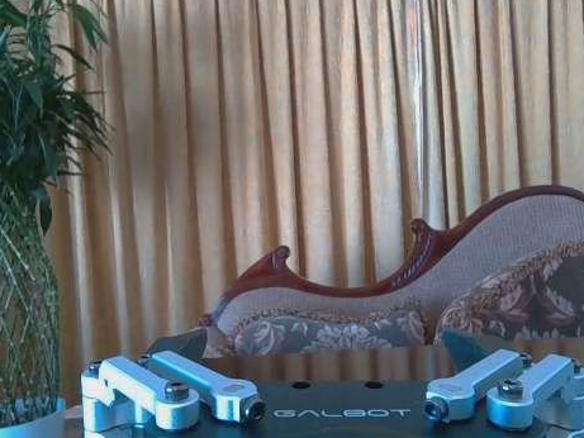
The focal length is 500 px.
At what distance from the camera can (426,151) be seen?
251.1 centimetres

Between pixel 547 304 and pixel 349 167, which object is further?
pixel 349 167

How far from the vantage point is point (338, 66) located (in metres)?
2.52

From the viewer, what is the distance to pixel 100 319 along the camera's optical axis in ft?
8.34

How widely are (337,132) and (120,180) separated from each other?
1.12m

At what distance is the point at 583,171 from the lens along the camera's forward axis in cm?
252.5

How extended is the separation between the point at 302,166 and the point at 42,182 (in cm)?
118.2

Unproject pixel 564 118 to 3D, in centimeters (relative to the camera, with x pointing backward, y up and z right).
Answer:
(-253.3, 51.9, 140.3)

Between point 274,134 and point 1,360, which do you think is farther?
point 274,134

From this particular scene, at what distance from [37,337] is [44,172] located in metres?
0.63

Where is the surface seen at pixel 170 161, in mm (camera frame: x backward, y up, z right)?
(-2544, 293, -615)

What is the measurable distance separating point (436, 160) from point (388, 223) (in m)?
0.40

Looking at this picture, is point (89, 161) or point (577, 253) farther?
point (89, 161)

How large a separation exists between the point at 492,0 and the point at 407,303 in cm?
170.8

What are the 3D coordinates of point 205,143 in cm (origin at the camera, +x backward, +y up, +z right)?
(-254.1, 38.2, -43.5)

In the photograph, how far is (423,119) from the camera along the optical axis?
2507mm

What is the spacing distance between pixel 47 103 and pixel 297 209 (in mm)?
1217

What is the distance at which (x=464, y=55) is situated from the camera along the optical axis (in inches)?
99.63

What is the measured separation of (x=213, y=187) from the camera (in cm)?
255.3

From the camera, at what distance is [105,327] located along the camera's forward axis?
2.54 m

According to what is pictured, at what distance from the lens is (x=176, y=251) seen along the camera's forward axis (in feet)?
8.45
